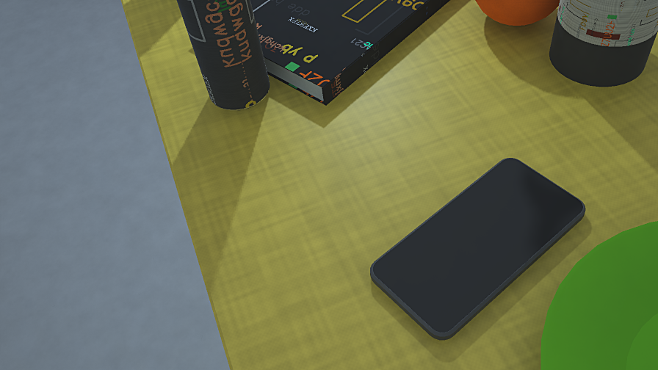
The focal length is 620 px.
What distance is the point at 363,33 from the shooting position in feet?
1.766

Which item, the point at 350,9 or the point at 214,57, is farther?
the point at 350,9

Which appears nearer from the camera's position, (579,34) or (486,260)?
(486,260)

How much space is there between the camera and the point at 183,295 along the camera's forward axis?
151.1cm

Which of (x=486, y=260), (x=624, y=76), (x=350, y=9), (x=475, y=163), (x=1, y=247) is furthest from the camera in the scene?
(x=1, y=247)

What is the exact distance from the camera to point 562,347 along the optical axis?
34.3 cm

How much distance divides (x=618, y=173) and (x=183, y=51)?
0.391 m

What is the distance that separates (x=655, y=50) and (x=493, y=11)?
137 mm

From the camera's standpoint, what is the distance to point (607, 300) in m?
0.363

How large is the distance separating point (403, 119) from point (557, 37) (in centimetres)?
14.1

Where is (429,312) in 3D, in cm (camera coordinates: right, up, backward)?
(6.1, -7.8, -37.5)

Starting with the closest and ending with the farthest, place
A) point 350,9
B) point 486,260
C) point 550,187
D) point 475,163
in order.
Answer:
point 486,260, point 550,187, point 475,163, point 350,9

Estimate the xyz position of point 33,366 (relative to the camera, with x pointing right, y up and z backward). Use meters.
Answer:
(-0.687, -0.422, -1.431)

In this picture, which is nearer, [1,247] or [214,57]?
[214,57]

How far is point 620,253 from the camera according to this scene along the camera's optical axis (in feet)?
1.233

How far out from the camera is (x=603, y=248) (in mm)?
376

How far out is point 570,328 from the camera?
350 millimetres

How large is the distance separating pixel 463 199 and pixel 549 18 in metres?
0.231

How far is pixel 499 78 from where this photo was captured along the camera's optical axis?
51.2 centimetres

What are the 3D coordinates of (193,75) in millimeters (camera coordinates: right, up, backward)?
(-123, 99, -557)

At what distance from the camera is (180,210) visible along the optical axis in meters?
1.685

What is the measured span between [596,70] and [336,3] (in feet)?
0.770

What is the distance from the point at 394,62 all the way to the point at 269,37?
114 mm
